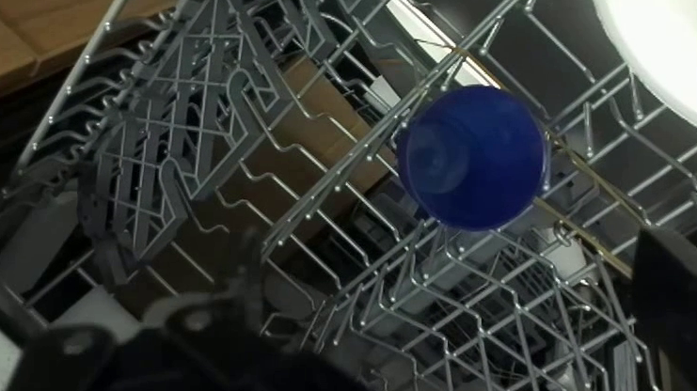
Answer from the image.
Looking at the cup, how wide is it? Around 7.8 cm across.
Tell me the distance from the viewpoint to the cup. About 37.7 cm from the camera.
